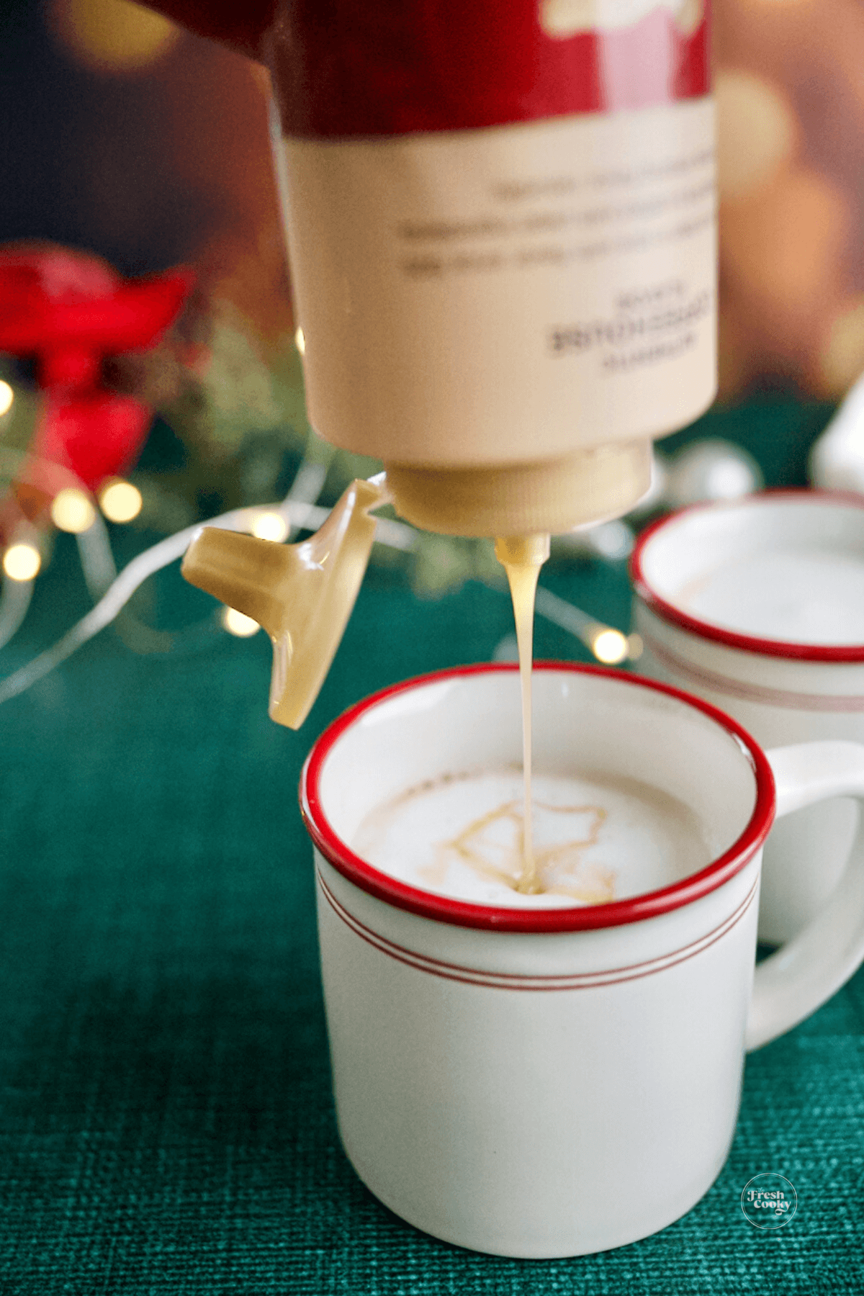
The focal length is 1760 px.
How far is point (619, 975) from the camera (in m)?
0.336
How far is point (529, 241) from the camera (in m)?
0.288
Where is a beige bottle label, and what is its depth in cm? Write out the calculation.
Pixel: (507, 283)
Endpoints: (297, 314), (713, 252)
Size in the image = √((713 − 297)² + (314 − 252)²) = 421 px
Real size ≈ 7.1 cm
Depth = focal length × real size ÷ size in the image = 1760 × 7.1 ÷ 421 = 29.7 cm
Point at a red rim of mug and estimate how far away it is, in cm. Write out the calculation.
Pixel: (533, 918)
Endpoints: (303, 821), (766, 832)
Size in the image = √((766 − 303)² + (832 − 821)²) = 463 px
Real size ≈ 8.9 cm
Depth = focal length × real size ÷ size in the image = 1760 × 8.9 ÷ 463 = 33.8 cm
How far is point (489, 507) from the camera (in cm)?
31.2
